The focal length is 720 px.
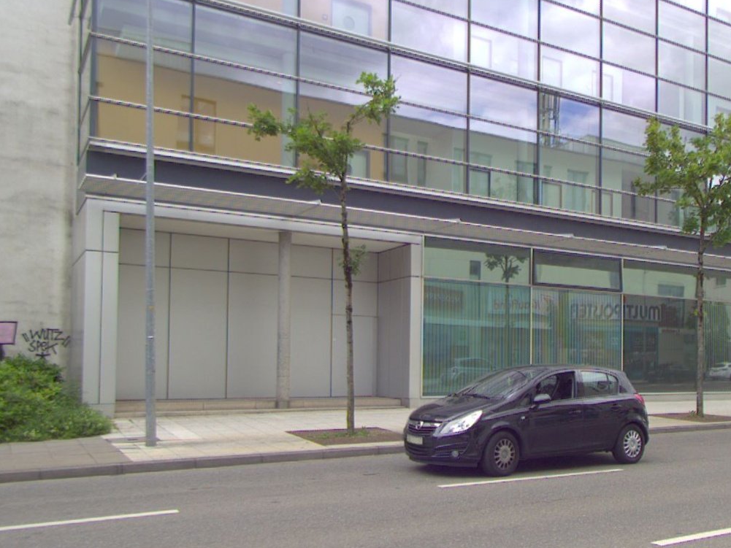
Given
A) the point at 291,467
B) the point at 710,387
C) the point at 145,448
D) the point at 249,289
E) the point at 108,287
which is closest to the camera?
the point at 291,467

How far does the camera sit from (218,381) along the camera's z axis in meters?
18.0

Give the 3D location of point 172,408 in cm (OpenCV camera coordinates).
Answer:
(-417, 281, 1572)

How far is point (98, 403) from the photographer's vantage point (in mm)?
14946

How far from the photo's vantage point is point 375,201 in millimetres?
18259

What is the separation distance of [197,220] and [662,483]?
11753mm

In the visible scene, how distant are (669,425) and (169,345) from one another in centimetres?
1162

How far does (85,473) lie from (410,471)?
4366mm

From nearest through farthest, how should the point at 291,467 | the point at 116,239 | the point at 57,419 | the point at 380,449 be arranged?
1. the point at 291,467
2. the point at 380,449
3. the point at 57,419
4. the point at 116,239

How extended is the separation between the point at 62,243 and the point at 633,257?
1656 cm

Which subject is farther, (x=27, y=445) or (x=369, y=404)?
(x=369, y=404)

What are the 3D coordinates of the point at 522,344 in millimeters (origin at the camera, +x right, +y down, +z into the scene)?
(4450, 1898, 20024)

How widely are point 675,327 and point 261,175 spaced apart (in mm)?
50825

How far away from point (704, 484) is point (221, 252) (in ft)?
42.9

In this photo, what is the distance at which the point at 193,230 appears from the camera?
709 inches

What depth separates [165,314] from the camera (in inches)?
691

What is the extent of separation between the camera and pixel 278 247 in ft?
56.7

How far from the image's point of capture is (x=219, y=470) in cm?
994

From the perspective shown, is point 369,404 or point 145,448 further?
point 369,404

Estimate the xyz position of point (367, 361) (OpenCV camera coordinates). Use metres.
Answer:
(0.07, 2.34, 19.83)

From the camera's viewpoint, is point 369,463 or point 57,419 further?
point 57,419

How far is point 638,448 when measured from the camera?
1048 cm

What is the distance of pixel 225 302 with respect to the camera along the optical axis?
1821 cm
